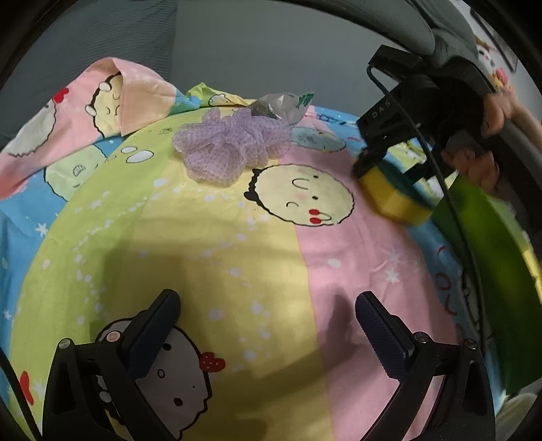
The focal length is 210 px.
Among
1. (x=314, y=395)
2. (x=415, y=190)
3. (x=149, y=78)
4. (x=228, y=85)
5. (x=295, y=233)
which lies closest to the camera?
(x=314, y=395)

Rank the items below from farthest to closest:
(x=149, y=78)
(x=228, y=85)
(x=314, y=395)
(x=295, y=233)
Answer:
(x=228, y=85)
(x=149, y=78)
(x=295, y=233)
(x=314, y=395)

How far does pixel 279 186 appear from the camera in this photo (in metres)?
0.19

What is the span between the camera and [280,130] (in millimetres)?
185

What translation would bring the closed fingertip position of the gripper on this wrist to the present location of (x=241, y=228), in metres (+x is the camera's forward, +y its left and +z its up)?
(0.019, 0.020, 0.037)

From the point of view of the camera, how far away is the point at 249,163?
7.51 inches

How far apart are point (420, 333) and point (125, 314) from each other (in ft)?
0.49

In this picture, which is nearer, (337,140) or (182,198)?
(182,198)

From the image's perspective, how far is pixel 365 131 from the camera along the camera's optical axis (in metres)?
0.16

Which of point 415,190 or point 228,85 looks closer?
point 415,190

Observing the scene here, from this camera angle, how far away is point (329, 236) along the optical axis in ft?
0.52

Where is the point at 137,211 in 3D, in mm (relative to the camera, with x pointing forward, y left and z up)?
(145, 106, 17)

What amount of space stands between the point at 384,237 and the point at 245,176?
141mm

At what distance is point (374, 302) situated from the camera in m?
0.09

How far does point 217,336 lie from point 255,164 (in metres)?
0.16

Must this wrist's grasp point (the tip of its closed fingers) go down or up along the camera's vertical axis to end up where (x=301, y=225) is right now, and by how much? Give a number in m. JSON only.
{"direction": "up", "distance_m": 0.040}

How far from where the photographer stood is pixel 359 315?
0.10 meters

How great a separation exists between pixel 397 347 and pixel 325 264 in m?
0.08

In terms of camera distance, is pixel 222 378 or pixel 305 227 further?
pixel 305 227

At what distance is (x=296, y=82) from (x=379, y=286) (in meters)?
0.50

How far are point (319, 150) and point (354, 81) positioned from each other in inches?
13.98

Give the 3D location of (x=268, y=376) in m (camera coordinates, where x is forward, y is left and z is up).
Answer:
(0.087, 0.000, -0.072)

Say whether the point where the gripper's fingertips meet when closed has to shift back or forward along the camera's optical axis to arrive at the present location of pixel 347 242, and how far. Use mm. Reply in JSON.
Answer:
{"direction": "forward", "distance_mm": 25}

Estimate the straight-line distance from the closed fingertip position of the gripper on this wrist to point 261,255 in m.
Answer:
0.02

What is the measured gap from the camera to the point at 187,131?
0.18 metres

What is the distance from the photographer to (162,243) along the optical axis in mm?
129

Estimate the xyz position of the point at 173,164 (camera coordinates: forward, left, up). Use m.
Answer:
(0.197, 0.101, 0.072)
